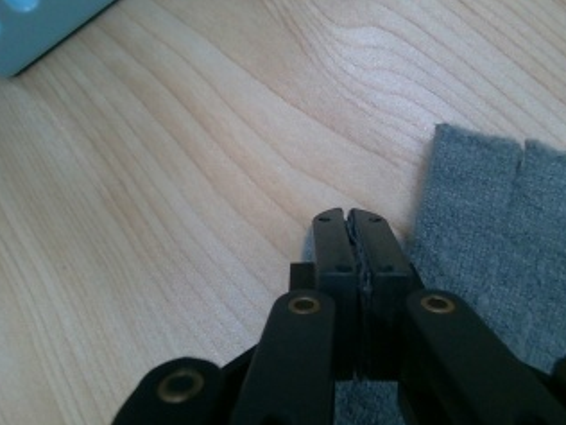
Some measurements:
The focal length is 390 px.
**Give the depth of the spot at (36, 409) relative to the camera.**
12.4 centimetres.

**Distance of the spot at (160, 311) from the lens?**
12.3 centimetres.

**what is distance of the spot at (29, 223) to the camera**
13.7 centimetres.

